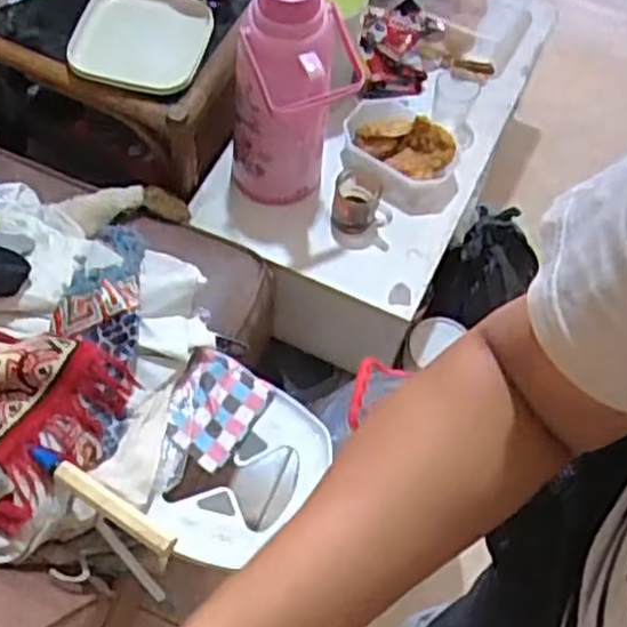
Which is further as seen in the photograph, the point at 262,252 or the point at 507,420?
the point at 262,252

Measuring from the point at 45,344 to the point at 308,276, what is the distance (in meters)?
0.447

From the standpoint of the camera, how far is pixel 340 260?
123.3 centimetres

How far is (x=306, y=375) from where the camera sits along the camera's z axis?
1.337 m

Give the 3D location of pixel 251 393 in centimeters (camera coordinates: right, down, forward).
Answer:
(-7.7, 9.9, 103.8)

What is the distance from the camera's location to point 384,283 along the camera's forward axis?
4.033 feet

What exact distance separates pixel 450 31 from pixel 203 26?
1.396 feet

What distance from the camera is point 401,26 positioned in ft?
4.537

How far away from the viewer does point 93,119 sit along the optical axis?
1319mm

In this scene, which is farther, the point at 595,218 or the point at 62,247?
the point at 62,247

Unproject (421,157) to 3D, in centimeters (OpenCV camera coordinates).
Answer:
(16.2, -23.4, 128.6)

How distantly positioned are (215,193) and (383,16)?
427 mm

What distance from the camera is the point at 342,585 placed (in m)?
0.402

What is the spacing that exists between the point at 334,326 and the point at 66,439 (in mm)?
479

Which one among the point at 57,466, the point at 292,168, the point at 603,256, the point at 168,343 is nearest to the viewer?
the point at 603,256

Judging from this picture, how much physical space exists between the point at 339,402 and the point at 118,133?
0.572 metres

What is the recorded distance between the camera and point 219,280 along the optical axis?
1159mm

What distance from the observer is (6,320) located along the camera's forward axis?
3.128 feet

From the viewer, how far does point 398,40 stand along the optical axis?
1.375 meters

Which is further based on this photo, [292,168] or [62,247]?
[292,168]

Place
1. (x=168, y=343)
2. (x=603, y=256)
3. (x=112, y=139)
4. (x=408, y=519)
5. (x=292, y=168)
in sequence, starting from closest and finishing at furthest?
(x=603, y=256)
(x=408, y=519)
(x=168, y=343)
(x=292, y=168)
(x=112, y=139)

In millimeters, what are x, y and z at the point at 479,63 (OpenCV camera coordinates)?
(273, -414, 1430)

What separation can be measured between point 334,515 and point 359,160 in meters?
0.914
